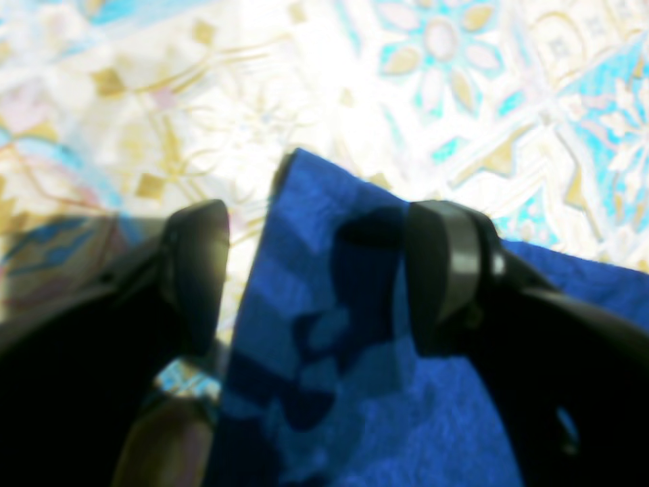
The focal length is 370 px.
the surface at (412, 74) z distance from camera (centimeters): 14
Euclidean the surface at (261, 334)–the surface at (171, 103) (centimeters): 8
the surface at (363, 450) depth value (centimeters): 12
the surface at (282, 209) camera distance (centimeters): 12
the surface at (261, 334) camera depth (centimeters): 12
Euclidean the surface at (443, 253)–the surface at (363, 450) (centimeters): 8
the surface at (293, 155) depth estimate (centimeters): 13
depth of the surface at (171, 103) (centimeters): 11
